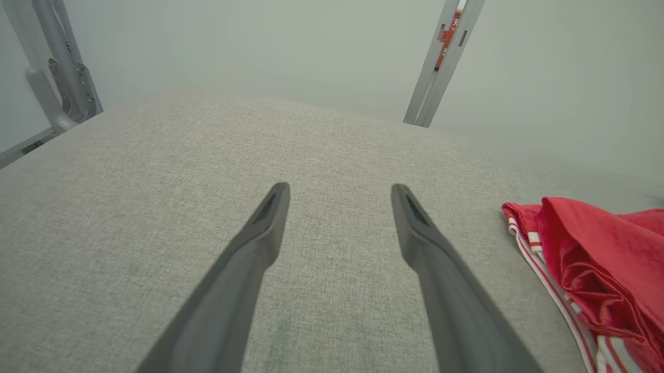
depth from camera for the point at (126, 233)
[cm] about 18.1 centimetres
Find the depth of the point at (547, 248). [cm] about 21.4 centimetres
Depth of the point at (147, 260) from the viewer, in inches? about 6.6 inches
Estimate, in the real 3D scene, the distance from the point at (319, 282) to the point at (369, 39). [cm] about 61.3 centimetres
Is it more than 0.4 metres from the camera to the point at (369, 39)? yes
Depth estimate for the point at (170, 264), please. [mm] about 169 millimetres
